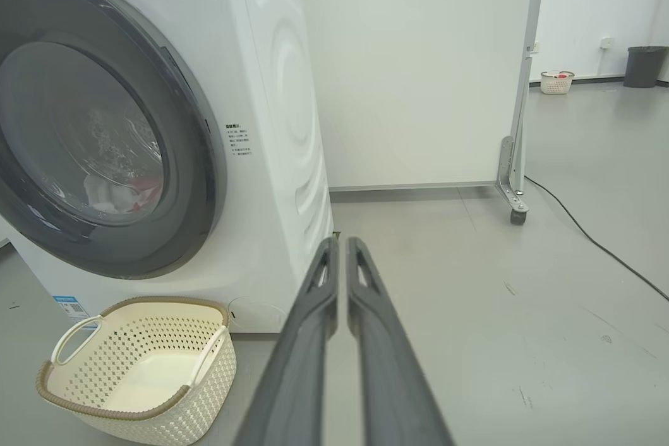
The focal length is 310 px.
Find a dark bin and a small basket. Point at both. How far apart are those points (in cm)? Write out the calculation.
Dark bin: at (646, 56), depth: about 214.1 cm
Small basket: at (556, 80), depth: about 251.8 cm
Gap across the image: about 43.6 cm
Depth gap = 251.8 - 214.1 = 37.7 cm
Distance = sqrt(gap across the image^2 + depth gap^2) = sqrt(43.6^2 + 37.7^2) = 57.6 cm
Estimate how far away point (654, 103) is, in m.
2.02
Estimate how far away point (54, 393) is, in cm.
47.9
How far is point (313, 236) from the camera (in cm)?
73.4
